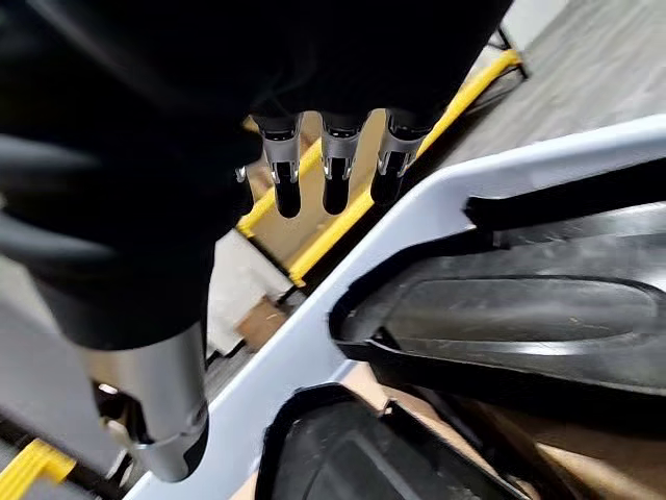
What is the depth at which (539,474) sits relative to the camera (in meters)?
0.143

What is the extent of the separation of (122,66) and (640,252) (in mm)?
215

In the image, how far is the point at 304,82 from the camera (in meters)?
0.069

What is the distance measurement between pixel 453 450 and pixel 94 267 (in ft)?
0.570

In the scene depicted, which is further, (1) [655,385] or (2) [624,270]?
(2) [624,270]

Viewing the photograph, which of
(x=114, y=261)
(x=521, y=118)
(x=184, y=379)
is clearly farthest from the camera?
(x=521, y=118)

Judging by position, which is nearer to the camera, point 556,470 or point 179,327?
point 179,327

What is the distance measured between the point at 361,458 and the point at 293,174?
176 mm

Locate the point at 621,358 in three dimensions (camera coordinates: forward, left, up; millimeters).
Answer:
(129, -119, -36)

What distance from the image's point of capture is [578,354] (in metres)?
0.140

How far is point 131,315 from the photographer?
2.63 inches

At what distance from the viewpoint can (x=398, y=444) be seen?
19.7 centimetres

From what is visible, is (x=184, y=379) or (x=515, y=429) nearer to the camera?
(x=184, y=379)

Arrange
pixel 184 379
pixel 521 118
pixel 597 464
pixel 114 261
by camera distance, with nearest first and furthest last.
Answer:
pixel 114 261 < pixel 184 379 < pixel 597 464 < pixel 521 118

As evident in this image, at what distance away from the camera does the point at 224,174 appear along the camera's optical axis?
64 mm

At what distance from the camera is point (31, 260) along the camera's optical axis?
0.175ft

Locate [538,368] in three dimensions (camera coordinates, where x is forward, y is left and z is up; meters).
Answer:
(0.140, -0.093, -0.043)

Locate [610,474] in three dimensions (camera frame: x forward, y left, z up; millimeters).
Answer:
(112, -101, -72)

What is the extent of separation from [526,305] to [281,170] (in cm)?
14.4

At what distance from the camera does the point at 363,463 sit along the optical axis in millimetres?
203

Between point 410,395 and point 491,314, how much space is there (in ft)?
0.226

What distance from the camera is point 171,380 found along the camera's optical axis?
8.1 centimetres
